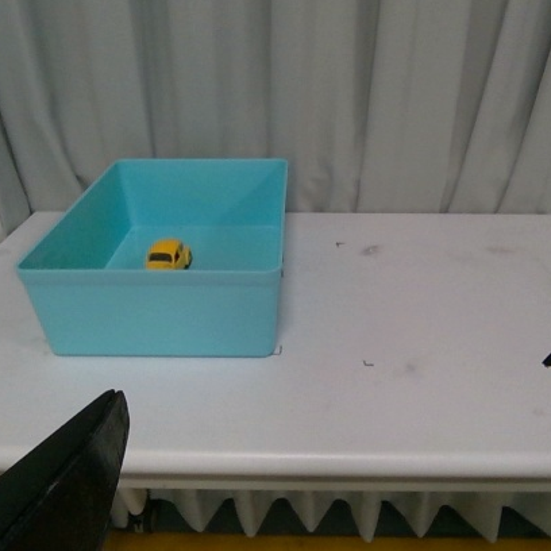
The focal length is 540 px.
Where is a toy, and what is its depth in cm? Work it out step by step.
Pixel: (169, 253)
Edge pixels: (147, 253), (191, 253)
Apparent span = 191 - 147 = 44 px
Physical span ≈ 5.4 cm
Depth = focal length * physical span / apparent span = 540 * 5.4 / 44 = 66.3 cm
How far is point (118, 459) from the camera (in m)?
0.096
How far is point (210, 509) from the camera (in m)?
0.906
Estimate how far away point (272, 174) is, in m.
0.724
